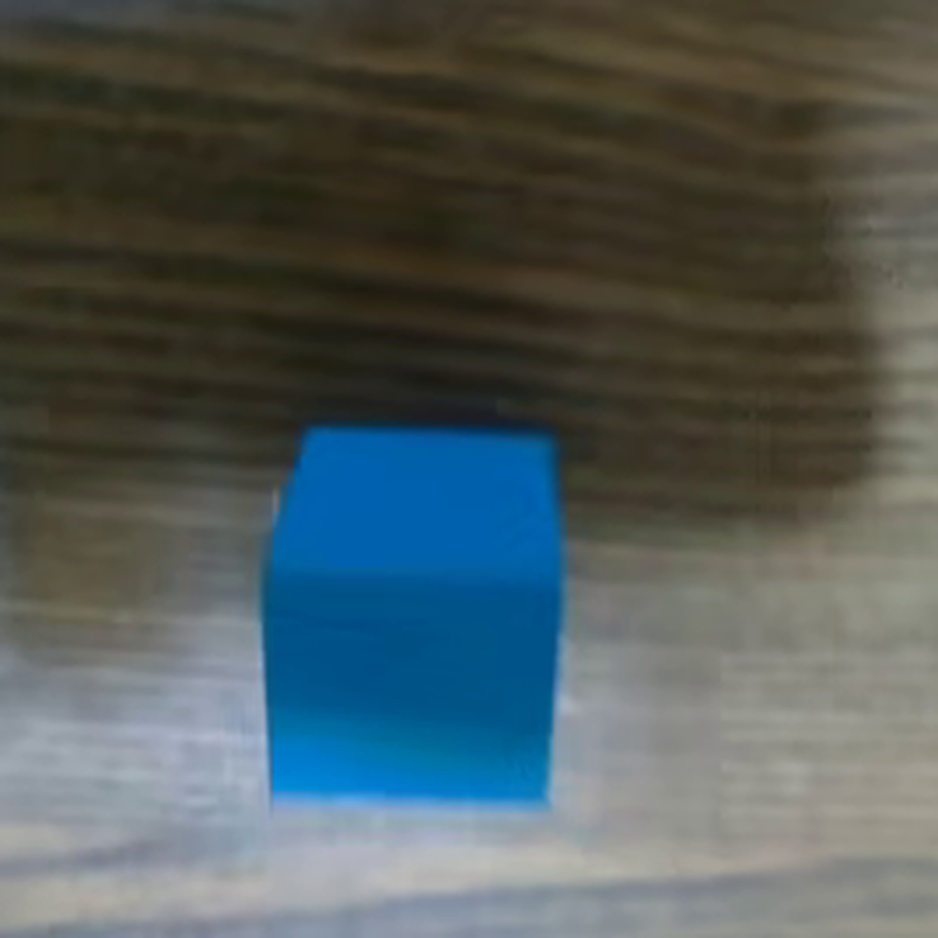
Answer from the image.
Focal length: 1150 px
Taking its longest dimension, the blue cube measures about 0.04 m.
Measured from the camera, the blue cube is 0.10 m away.
